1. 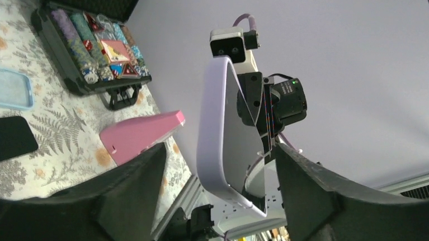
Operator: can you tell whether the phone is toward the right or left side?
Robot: Left.
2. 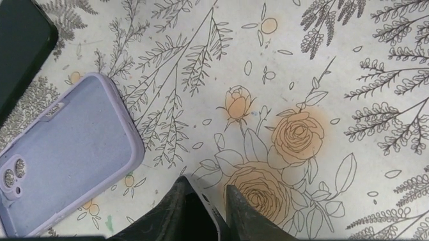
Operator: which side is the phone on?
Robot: Left.
